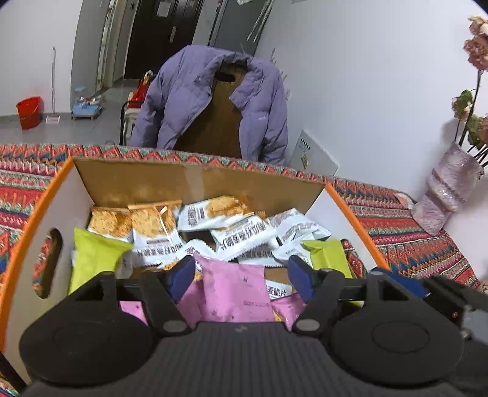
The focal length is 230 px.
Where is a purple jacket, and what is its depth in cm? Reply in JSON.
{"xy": [178, 94], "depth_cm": 83.5}
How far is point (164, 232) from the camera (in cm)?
22.4
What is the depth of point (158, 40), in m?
3.175
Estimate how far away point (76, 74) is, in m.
1.657
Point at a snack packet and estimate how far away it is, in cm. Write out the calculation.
Location: (217, 213)
Edge pixels: (178, 223), (247, 205)
Size in pixels = √((247 - 178)² + (223 - 205)²) = 71 px
True size ≈ 7.6 cm
Depth = focal length × true size / size in pixels = 230 × 7.6 / 71 = 24.6 cm
